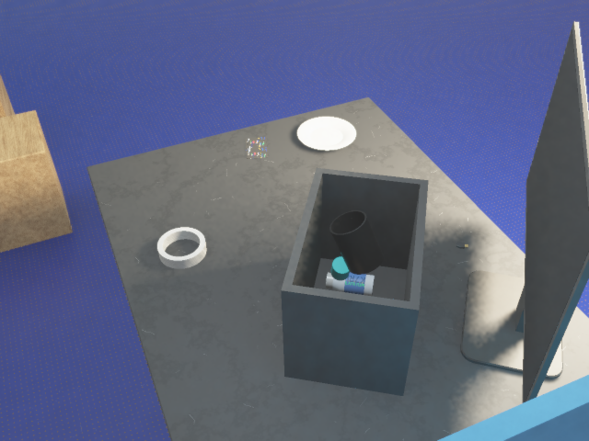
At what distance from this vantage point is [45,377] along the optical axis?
6.328 ft

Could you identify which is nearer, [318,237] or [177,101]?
[318,237]

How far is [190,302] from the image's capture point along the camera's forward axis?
3.941 feet

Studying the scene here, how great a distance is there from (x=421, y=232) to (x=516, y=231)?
1.50 meters

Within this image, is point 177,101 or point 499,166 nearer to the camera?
point 499,166

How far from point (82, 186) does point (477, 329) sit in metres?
1.94

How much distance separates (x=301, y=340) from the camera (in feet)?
3.28

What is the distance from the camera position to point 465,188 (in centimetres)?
256.9

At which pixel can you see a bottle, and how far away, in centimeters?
[352,284], 117.8 centimeters

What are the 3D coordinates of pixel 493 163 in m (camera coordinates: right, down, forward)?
(0.845, -0.240, 2.688)

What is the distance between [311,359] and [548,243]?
0.41 metres

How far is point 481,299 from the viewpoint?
1.19 m

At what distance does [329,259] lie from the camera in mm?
1277

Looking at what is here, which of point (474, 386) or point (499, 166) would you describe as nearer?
point (474, 386)

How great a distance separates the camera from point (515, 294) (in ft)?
3.91

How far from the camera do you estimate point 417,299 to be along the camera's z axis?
35.95 inches

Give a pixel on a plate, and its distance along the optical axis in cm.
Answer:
(327,133), 160.5 cm

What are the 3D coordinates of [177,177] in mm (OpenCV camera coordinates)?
(-275, -100, 1486)

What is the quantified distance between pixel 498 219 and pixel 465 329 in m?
1.40
